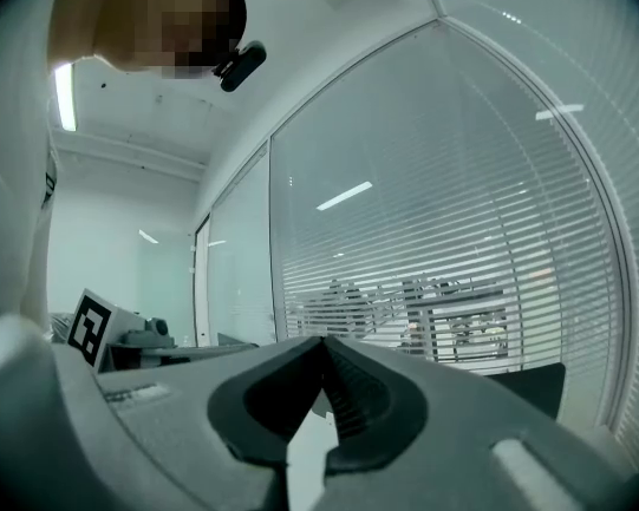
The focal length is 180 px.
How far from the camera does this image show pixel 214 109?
1604 mm

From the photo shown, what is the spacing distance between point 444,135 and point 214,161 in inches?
100.00

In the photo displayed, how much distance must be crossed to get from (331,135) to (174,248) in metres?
2.562

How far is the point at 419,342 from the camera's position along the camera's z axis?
0.432 meters

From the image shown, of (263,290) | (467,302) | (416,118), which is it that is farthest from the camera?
(263,290)

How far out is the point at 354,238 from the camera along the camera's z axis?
602mm

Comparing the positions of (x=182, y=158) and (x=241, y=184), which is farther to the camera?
(x=182, y=158)

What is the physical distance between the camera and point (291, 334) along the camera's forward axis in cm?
77.1

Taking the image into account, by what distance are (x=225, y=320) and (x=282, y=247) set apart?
0.876 meters

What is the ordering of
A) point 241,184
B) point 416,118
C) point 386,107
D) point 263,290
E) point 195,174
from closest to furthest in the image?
point 416,118 < point 386,107 < point 263,290 < point 241,184 < point 195,174

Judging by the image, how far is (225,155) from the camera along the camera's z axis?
167.9 cm

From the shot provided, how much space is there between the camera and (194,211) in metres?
2.361

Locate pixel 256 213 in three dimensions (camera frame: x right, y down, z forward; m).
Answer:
(-0.393, -0.263, 1.062)

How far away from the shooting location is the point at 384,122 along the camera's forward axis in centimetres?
54.1

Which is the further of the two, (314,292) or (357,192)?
(314,292)

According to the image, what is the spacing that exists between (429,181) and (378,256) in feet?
0.909

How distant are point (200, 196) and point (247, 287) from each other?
79.60 inches

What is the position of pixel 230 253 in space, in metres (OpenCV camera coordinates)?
(-0.664, -0.013, 1.261)

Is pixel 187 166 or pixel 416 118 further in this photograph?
pixel 187 166

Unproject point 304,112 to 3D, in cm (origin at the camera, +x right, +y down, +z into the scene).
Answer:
(-9.6, -83.9, 86.7)

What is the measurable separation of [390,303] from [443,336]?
17.5 centimetres

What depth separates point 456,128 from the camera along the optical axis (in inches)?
14.83

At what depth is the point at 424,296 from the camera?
1.445ft
